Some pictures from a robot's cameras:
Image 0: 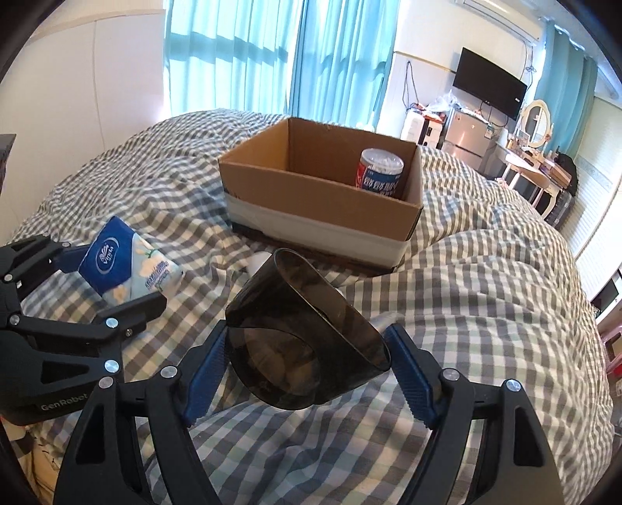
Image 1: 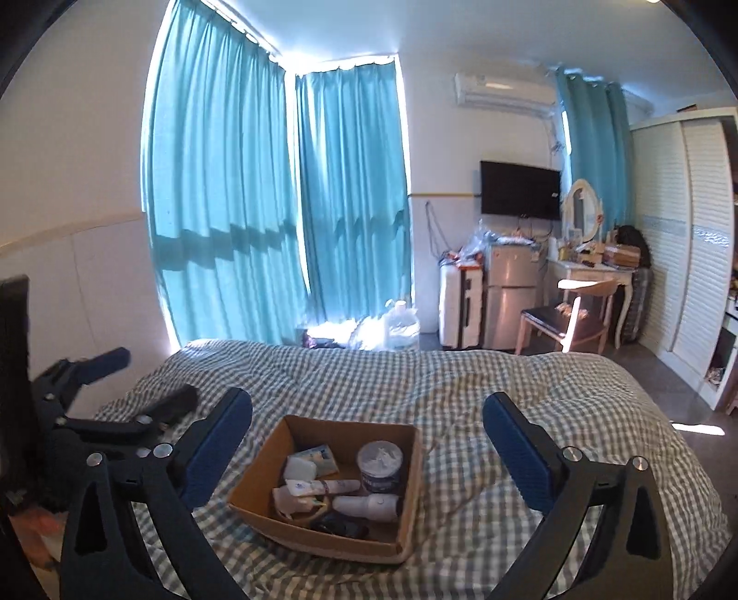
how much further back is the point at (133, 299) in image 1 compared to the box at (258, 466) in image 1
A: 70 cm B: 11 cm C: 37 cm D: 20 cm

C

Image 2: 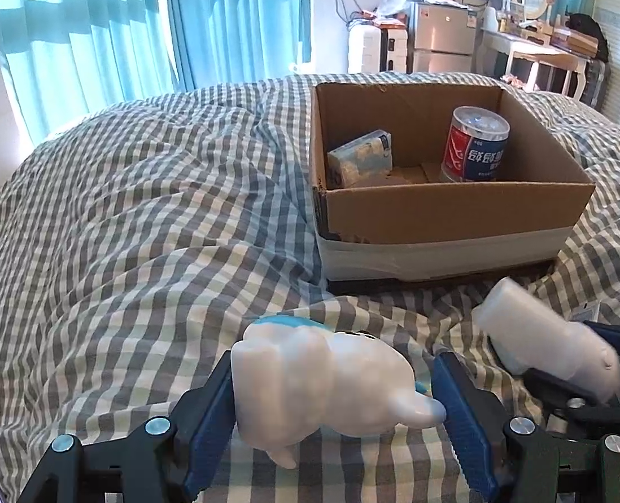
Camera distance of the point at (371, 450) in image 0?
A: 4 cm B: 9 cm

B

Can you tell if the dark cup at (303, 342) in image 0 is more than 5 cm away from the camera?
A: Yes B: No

A

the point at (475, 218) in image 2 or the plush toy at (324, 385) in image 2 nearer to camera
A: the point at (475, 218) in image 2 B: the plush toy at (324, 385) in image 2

B

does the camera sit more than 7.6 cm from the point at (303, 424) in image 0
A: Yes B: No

A

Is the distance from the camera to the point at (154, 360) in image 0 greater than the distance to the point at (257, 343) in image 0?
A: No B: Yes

B

